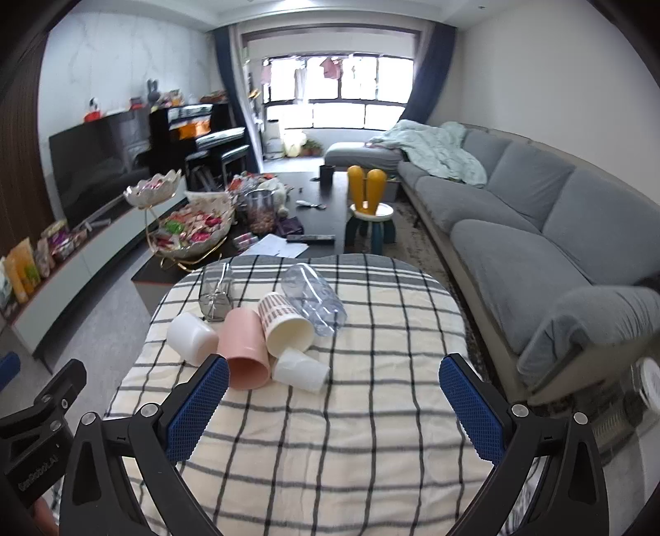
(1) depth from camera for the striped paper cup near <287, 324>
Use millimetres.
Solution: 331
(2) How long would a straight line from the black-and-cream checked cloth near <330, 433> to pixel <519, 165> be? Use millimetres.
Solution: 1823
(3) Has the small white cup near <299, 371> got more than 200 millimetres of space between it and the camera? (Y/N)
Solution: Y
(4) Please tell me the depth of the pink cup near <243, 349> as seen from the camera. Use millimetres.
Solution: 288
